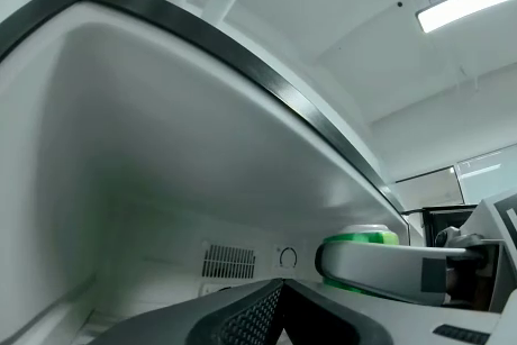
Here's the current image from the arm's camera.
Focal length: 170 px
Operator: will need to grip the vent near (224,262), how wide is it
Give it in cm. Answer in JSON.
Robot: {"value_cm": 4.9}
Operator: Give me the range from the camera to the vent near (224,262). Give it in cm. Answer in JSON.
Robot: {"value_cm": 23.7}
